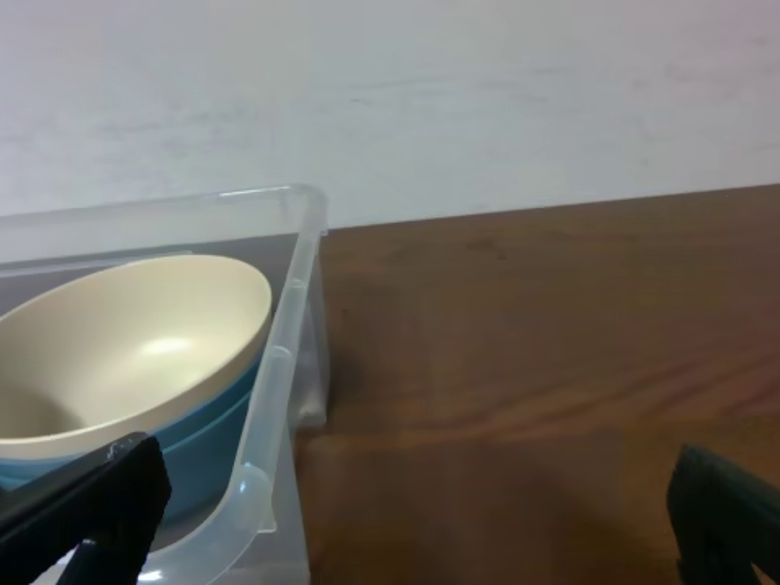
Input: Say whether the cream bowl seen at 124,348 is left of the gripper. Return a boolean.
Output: True
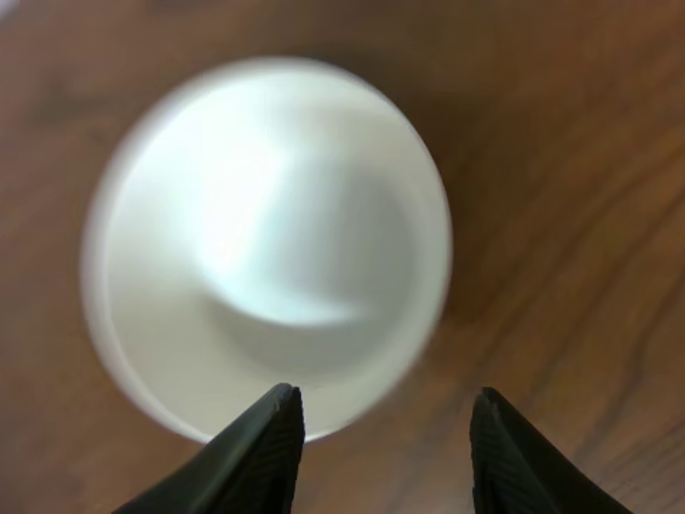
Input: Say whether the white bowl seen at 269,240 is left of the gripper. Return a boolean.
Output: True
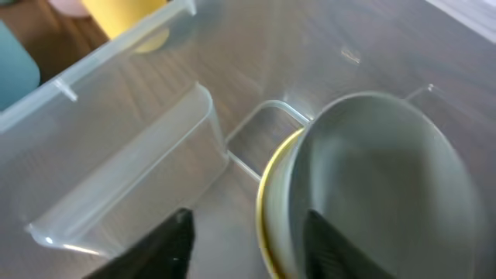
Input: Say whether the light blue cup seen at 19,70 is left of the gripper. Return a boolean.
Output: True
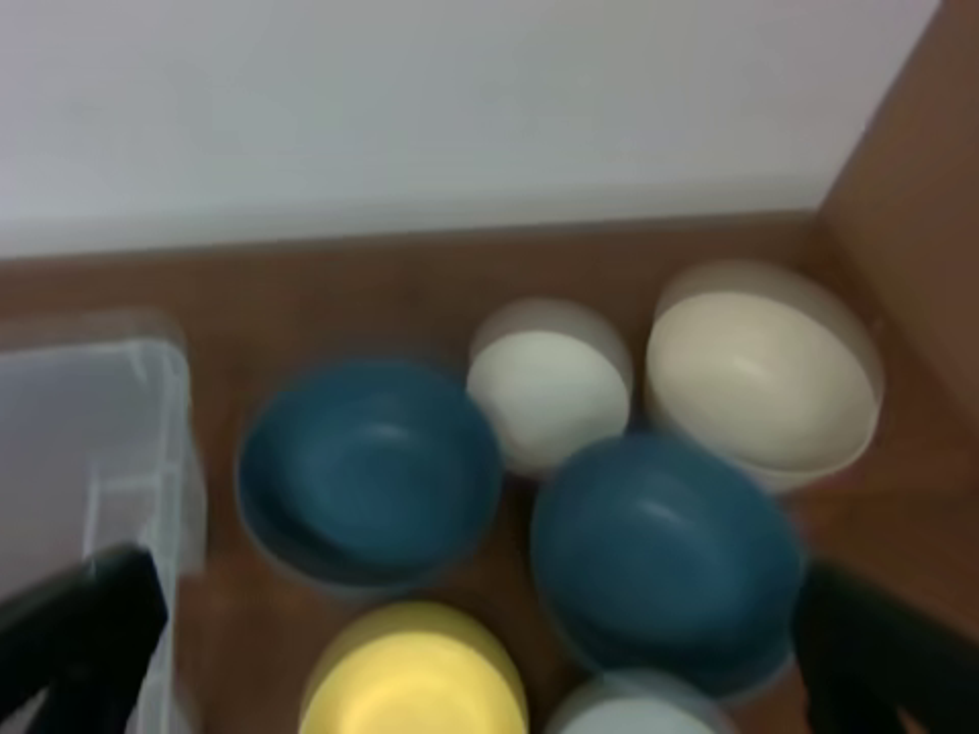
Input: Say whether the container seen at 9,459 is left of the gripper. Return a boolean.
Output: True
